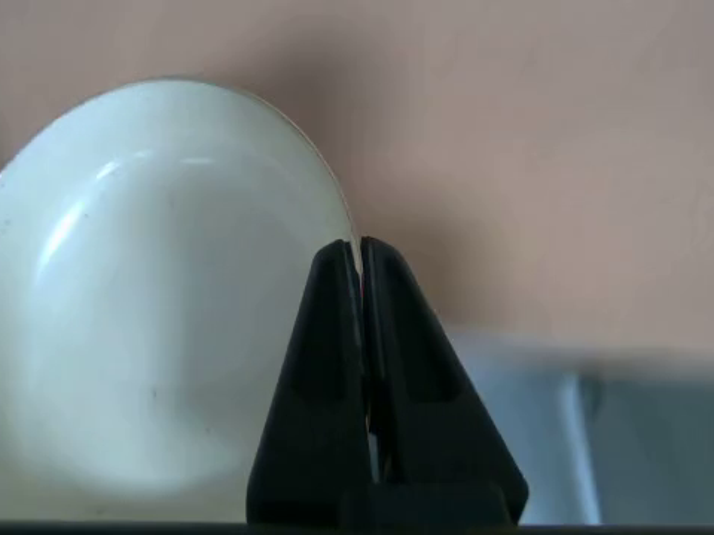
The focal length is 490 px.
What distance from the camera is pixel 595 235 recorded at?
19.4 cm

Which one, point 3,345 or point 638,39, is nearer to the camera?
point 3,345

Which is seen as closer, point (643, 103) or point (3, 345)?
point (3, 345)

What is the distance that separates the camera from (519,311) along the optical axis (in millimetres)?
189

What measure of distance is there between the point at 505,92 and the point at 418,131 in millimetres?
41

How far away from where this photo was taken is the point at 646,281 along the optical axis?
18.6 cm

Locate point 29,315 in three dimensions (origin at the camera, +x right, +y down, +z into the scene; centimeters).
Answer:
(-11.7, 1.7, 16.5)

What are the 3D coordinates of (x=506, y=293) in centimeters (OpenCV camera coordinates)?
(5.7, 1.0, 19.2)

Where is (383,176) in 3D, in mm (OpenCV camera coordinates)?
(11, -40, 218)

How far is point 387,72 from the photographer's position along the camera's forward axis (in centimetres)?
23.6

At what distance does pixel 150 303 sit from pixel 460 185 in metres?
0.13

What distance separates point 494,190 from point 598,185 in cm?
3.9

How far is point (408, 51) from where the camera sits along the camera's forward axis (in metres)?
0.24

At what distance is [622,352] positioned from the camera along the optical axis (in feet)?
0.59

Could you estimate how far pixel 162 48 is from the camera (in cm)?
26.8

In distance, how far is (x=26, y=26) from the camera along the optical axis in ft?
0.98

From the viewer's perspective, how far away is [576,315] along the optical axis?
0.19 m

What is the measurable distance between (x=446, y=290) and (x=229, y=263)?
8.6 centimetres

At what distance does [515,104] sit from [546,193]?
45 millimetres

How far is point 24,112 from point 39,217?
15.2 centimetres
